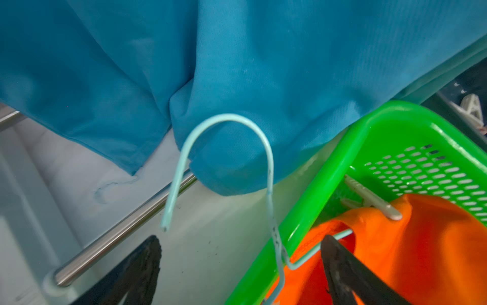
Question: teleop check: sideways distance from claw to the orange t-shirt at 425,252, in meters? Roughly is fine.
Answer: Right 0.17 meters

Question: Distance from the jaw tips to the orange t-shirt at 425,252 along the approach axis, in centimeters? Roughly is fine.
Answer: 4 centimeters

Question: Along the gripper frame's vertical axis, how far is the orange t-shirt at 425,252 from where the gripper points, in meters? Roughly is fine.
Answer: Down 0.06 meters

